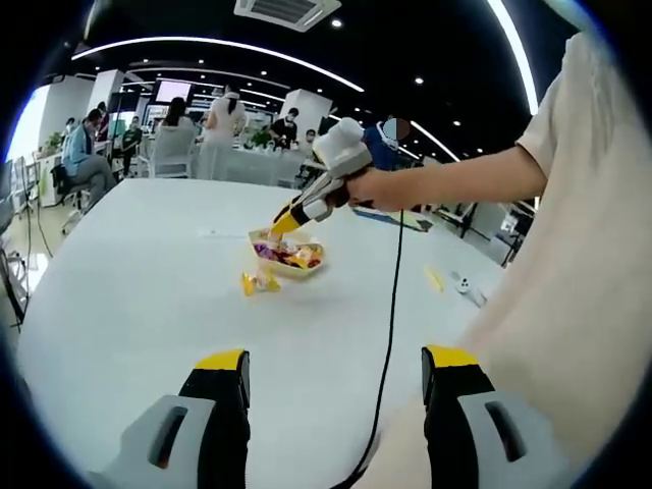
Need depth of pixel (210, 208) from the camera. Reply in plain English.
The camera is 65.3 centimeters from pixel (210, 208).

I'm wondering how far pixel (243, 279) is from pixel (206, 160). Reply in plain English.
Just about 201.1 centimeters.

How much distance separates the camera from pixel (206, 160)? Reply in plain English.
I'd say 177.7 centimeters.

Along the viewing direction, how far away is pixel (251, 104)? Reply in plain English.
507.4 centimeters from the camera.

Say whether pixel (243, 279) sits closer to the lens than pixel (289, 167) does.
yep

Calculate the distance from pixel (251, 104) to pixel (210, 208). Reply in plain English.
They're about 644.5 centimeters apart.

